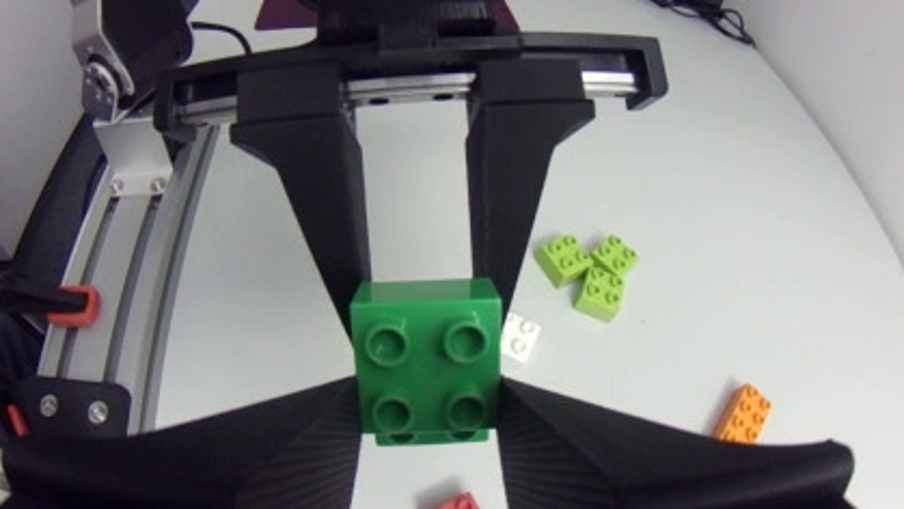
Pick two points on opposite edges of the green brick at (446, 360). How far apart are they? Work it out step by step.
Physical size ≈ 3.3 cm
Edges: (356, 364), (500, 359)
Size in pixels = √((500 − 356)² + (364 − 359)²) = 144 px
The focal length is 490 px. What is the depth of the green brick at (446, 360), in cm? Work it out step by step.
Distance = focal length × physical size ÷ size in pixels = 490 × 3.3 ÷ 144 = 11.2 cm
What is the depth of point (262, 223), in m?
0.375
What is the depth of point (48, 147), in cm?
123.9
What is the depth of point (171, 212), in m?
0.326
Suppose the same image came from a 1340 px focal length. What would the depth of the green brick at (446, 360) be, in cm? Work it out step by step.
Distance = focal length × physical size ÷ size in pixels = 1340 × 3.3 ÷ 144 = 30.7 cm
